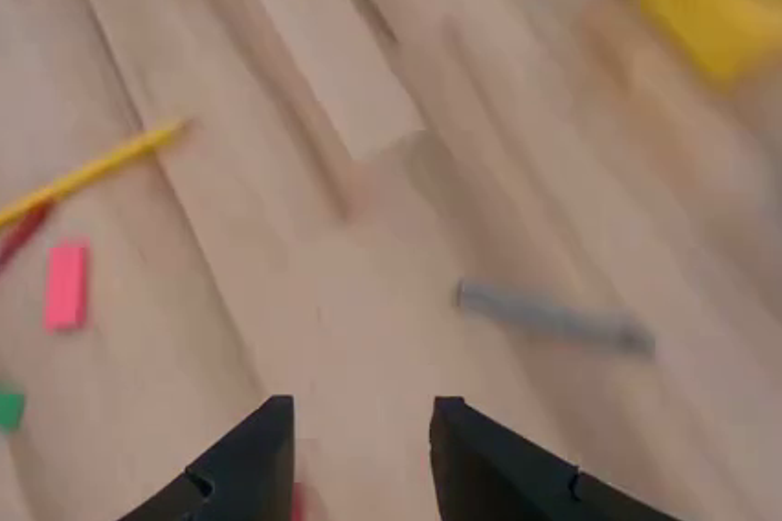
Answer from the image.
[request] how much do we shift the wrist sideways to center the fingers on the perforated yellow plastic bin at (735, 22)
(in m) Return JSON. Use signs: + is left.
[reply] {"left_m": -0.193}
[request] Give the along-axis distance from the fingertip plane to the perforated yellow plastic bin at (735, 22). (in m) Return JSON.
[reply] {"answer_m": 0.220}
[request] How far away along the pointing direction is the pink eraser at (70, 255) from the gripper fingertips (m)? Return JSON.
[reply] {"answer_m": 0.222}
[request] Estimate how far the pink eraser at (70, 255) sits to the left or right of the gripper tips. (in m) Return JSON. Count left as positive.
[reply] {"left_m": 0.144}
